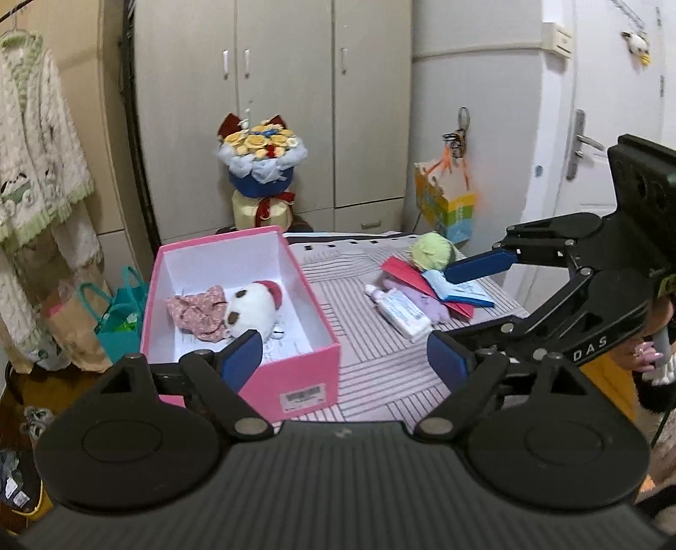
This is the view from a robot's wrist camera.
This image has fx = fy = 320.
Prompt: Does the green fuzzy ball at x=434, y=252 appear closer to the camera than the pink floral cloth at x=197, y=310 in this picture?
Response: nope

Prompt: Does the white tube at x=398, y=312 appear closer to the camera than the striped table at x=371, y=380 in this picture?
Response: nope

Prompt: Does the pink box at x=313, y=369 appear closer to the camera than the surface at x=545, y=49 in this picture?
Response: yep

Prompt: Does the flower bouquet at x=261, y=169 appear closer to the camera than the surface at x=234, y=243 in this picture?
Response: nope

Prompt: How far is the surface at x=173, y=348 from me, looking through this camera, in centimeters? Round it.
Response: 40 centimeters

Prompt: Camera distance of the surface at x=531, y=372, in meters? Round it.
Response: 0.08 meters

